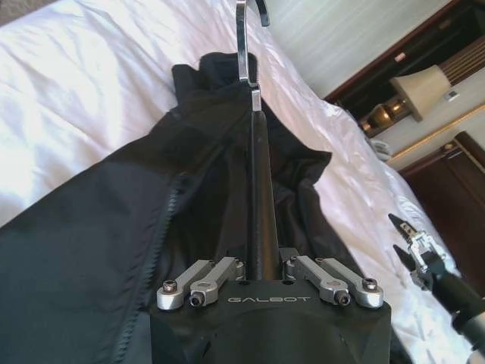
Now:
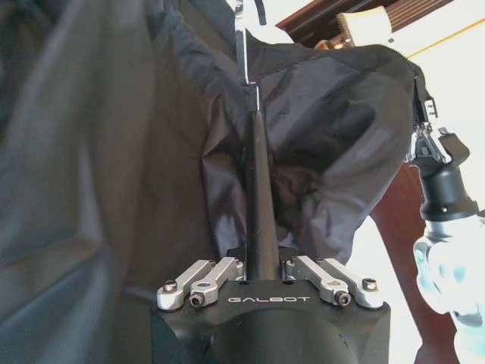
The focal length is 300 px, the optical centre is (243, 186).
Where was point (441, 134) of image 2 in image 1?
out of view
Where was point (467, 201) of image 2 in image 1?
out of view
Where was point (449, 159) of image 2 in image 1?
out of view
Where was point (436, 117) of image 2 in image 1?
out of view
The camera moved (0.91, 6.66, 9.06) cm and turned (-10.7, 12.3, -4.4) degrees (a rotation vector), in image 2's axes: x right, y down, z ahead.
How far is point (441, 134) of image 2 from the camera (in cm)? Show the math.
In image 1: out of view, so can't triangulate
Depth by eye ≈ 37.2 cm
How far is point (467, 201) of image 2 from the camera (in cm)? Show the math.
In image 1: out of view, so can't triangulate
Depth by eye ≈ 38.9 cm
